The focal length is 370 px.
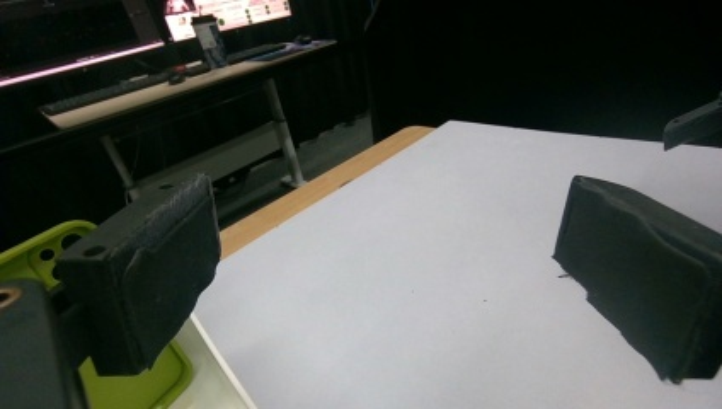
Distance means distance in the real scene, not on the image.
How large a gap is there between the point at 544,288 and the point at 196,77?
131.1cm

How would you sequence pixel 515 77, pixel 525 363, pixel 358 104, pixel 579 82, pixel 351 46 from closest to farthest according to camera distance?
pixel 525 363 → pixel 579 82 → pixel 515 77 → pixel 351 46 → pixel 358 104

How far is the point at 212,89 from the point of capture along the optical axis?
1102mm

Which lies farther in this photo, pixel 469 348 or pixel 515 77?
pixel 515 77

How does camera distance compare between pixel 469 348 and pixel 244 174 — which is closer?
pixel 469 348

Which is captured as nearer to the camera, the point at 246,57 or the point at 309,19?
the point at 246,57

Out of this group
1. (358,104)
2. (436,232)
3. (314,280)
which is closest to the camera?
(314,280)

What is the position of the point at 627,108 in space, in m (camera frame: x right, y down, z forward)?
(0.746, -0.271, 1.024)

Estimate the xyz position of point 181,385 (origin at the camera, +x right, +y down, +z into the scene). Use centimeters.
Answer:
(-13.9, 14.0, 28.3)

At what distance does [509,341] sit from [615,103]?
1053 mm

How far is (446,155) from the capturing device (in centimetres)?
57.4

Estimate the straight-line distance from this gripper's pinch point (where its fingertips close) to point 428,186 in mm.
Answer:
402

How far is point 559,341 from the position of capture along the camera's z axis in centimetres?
27.2

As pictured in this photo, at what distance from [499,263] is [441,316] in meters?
0.09

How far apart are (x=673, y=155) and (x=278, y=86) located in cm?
212.5

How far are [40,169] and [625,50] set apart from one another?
218.8cm

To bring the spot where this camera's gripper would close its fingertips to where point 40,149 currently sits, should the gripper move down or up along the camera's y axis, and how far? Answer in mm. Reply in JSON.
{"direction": "up", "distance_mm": 131}

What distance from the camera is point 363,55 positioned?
4.849ft

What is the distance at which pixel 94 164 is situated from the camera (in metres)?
1.72

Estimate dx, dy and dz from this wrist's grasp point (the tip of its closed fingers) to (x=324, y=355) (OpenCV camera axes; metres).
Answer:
(-0.039, 0.119, 0.186)

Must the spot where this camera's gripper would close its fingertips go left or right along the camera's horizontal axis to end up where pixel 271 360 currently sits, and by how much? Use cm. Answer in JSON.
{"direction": "left", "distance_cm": 8.3}

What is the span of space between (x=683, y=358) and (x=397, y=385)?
228 millimetres

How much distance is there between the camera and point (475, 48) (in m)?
1.32

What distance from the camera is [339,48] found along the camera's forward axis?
1.36 meters

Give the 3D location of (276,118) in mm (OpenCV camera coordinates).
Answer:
(-415, -428, 1826)

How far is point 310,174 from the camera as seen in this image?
6.890 ft

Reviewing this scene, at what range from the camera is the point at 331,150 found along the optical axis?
2.35m
